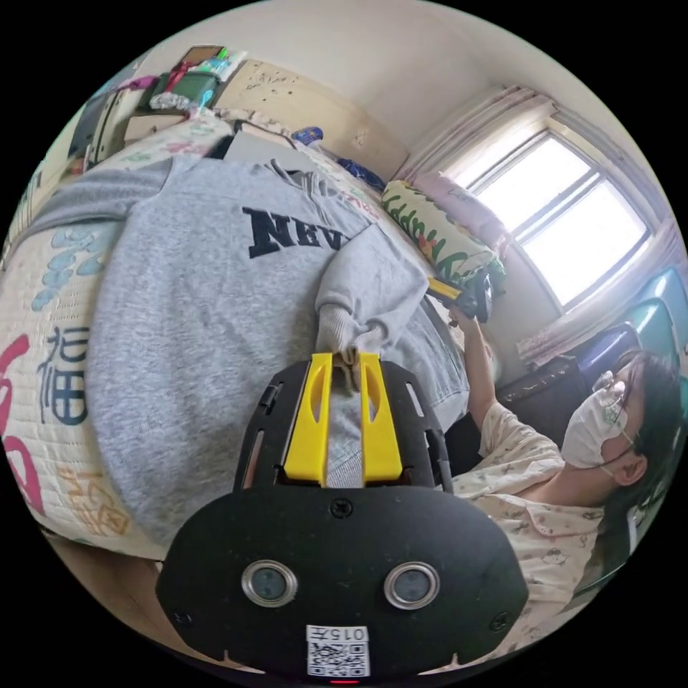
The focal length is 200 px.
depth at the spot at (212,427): 168 millimetres
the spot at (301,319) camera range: 303 millimetres
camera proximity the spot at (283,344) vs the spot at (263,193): the spot at (283,344)
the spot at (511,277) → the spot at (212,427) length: 2410 millimetres
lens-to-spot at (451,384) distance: 495 millimetres
